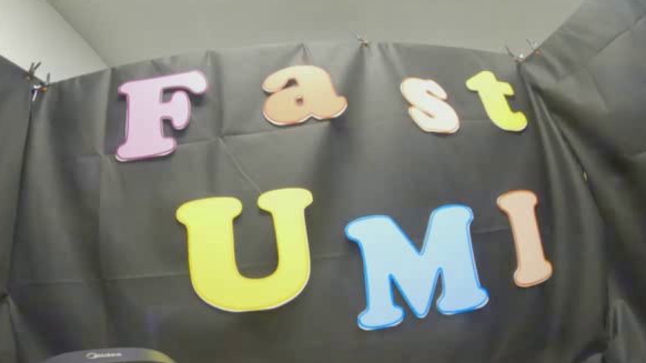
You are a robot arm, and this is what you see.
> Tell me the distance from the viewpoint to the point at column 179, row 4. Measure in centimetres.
219.0 cm
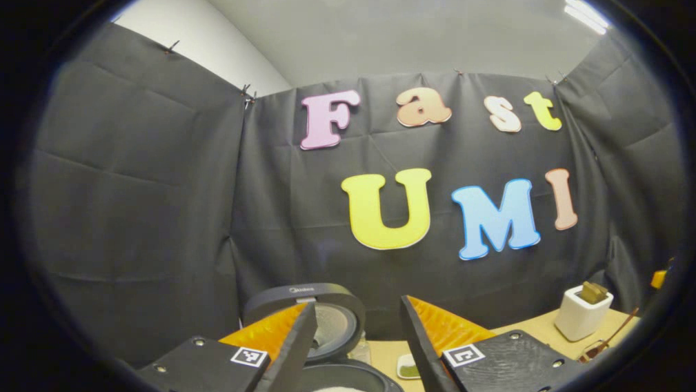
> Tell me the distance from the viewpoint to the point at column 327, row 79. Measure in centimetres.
256.6 cm
